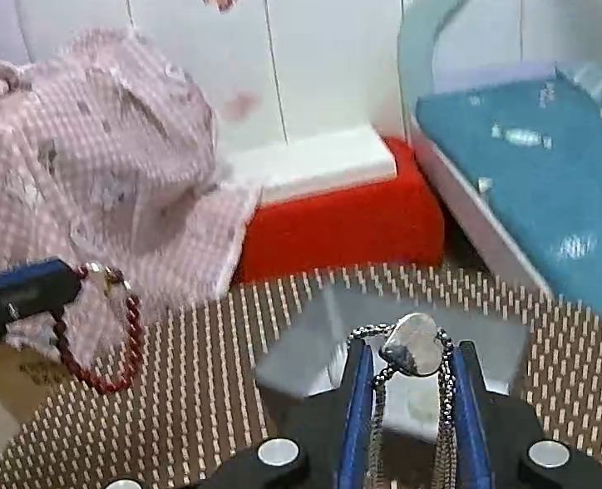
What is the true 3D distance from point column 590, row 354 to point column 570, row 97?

Approximately 132.3 cm.

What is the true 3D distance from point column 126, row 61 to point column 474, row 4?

Approximately 101.9 cm.

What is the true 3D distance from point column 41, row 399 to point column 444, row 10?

Approximately 152.3 cm.

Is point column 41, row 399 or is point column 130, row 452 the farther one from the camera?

Point column 41, row 399, it's more distant.

